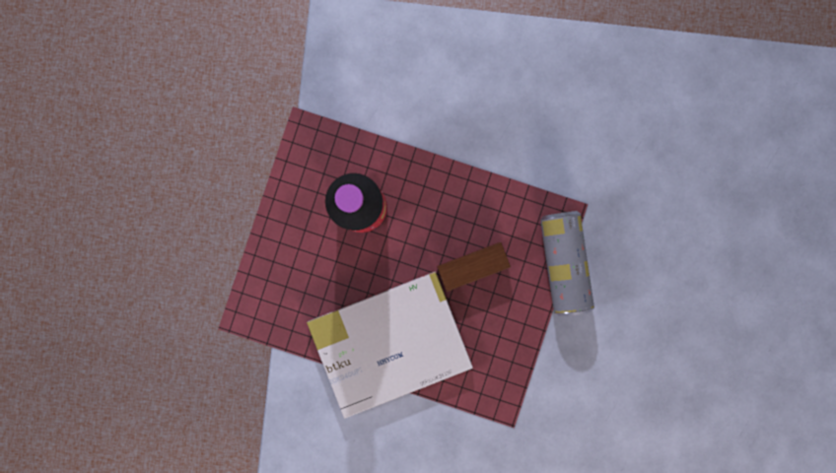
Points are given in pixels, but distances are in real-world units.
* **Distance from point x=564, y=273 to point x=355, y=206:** 0.309 metres
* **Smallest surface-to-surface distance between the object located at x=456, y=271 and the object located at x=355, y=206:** 0.095 metres
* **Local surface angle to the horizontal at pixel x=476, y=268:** 0°
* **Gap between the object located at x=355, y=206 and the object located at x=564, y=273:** 0.206 metres
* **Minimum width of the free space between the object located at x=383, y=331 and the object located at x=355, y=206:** 0.083 metres
